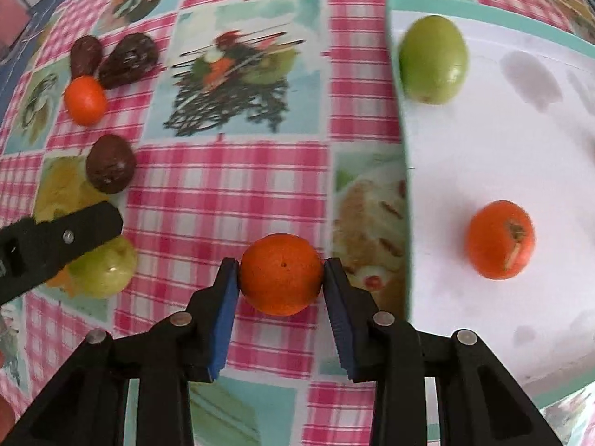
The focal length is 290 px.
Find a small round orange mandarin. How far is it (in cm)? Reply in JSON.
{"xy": [280, 273], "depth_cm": 10.5}
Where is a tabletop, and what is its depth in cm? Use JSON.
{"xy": [233, 170], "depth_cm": 15.3}
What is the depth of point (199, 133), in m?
0.163
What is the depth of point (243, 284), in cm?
11.0
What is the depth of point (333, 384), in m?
0.116
